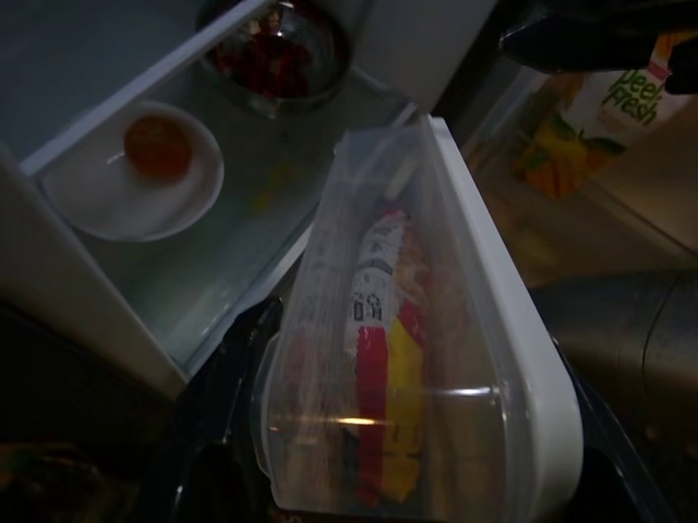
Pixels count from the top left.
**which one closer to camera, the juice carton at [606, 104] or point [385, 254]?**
Point [385, 254]

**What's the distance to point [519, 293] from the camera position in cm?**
8.0 centimetres

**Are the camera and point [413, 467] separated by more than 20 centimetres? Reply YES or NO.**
NO

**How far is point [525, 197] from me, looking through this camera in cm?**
60.5 centimetres

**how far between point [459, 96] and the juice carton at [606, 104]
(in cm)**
19.5 centimetres

